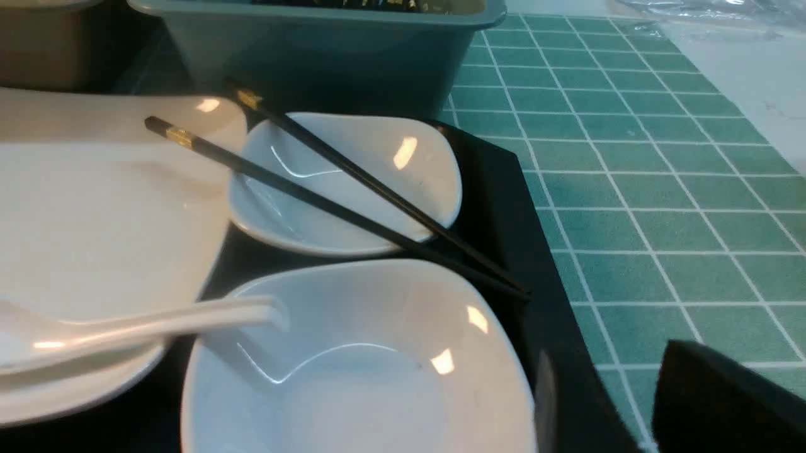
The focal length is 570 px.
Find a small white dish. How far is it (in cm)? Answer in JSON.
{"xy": [390, 376], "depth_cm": 25.1}
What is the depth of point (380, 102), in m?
0.40
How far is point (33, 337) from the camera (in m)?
0.25
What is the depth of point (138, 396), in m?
0.24
